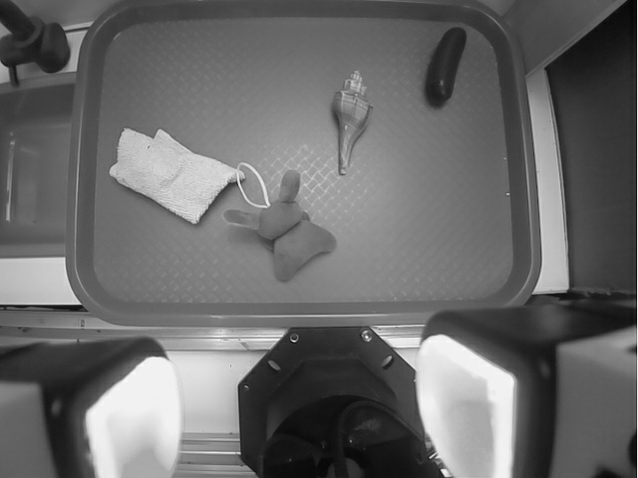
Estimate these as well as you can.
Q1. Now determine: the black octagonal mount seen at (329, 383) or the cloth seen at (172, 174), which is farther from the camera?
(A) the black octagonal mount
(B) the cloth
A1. B

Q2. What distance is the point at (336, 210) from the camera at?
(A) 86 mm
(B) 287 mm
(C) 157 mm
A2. B

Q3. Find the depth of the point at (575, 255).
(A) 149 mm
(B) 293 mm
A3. B

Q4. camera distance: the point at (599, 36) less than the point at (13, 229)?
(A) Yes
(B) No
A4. A

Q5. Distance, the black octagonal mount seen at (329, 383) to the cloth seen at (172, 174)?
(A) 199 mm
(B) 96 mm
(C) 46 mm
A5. A

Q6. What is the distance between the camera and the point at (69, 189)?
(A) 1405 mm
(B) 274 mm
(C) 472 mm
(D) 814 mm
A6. B

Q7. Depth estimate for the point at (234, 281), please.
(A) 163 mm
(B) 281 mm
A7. B

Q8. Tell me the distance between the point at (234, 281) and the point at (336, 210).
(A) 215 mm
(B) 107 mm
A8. B

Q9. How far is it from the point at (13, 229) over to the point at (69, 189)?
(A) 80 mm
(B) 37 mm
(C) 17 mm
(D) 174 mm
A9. A

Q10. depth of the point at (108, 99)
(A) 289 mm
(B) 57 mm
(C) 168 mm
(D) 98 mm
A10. A

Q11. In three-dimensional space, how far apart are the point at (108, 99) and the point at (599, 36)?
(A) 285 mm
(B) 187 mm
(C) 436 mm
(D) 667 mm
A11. C

